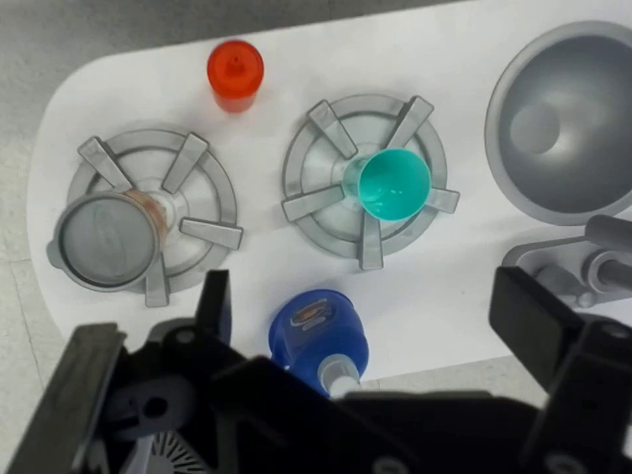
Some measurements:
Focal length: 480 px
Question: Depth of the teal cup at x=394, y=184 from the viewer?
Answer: 32.5 cm

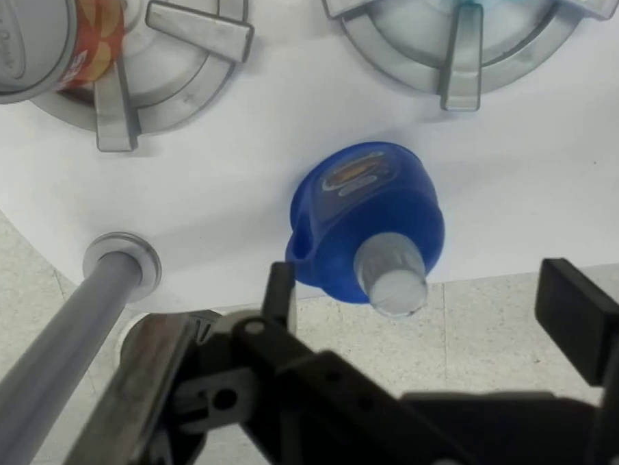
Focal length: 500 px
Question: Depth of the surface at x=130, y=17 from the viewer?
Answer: 24.4 cm

